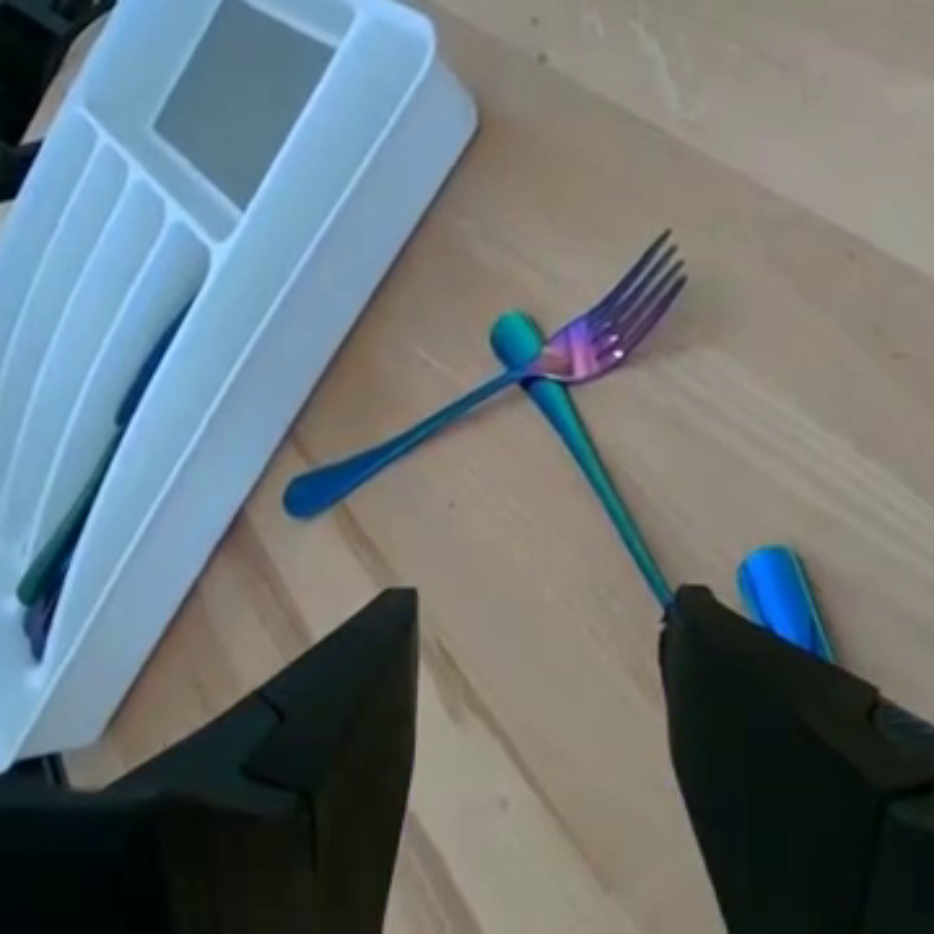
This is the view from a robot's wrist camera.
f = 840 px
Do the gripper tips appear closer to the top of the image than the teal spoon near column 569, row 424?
No.

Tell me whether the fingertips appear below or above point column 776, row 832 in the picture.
The fingertips appear above point column 776, row 832 in the picture.

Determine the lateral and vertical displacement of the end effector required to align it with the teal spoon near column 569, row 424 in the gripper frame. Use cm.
The gripper should go 2.6 cm right and 2.9 cm down.

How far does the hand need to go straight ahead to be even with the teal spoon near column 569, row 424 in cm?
The teal spoon near column 569, row 424 is 17.6 cm ahead.

